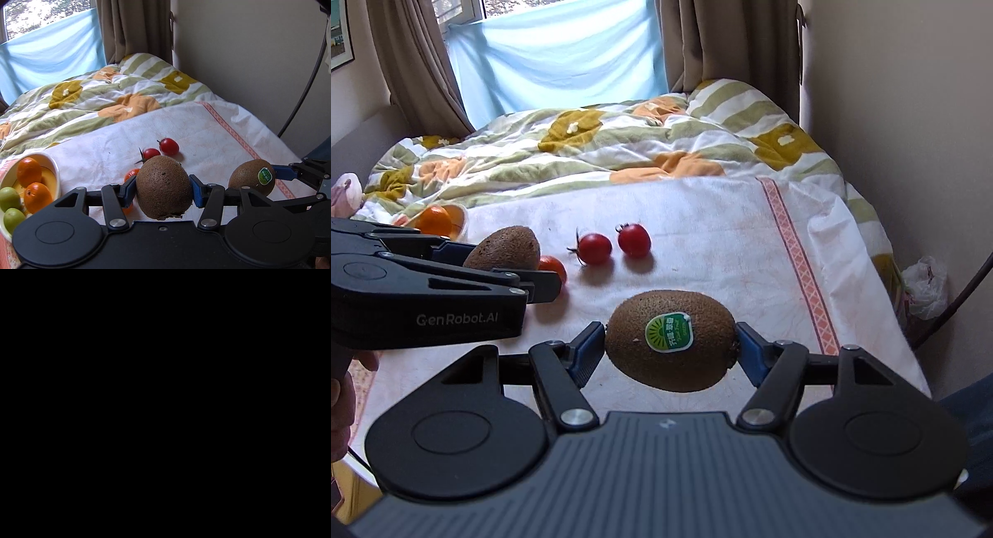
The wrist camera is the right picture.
| the wall near 910,124 distance from the flowered duvet near 621,137 | 0.816 m |
| the wall near 910,124 depth estimate | 0.553 m |
| camera range to the plastic bag near 927,289 | 0.507 m |
| point 697,340 observed depth | 0.115 m |
| depth of the flowered duvet near 621,137 | 0.847 m |
| closer: point 879,336 or point 698,98 | point 879,336 |
| point 638,133 depth value | 0.846 m |
| point 896,105 vs point 683,354 closest | point 683,354 |
